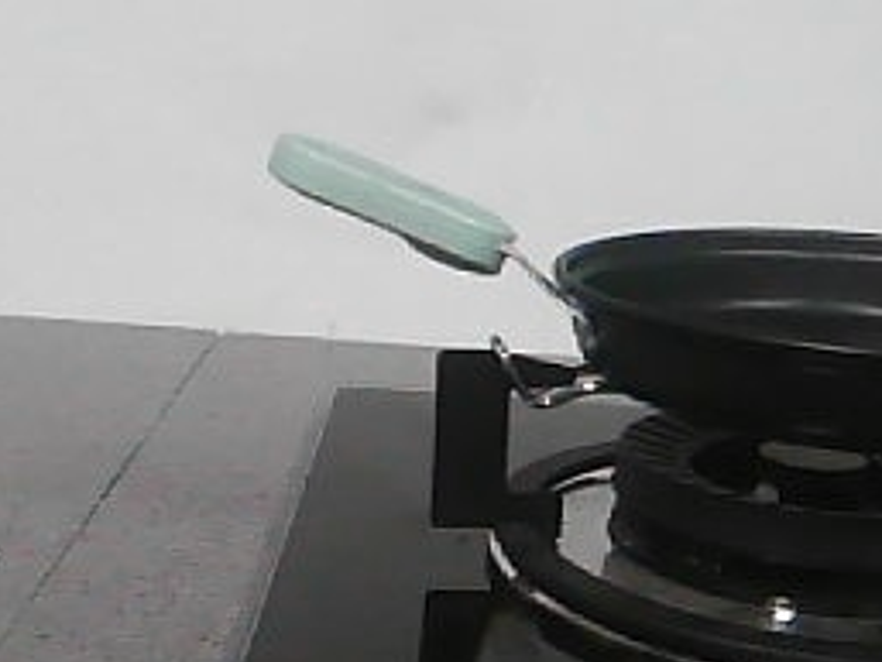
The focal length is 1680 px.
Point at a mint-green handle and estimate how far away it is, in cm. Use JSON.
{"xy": [441, 224], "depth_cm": 38.2}
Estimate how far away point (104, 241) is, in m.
0.738
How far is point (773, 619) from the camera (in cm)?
41.7
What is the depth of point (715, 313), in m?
0.510
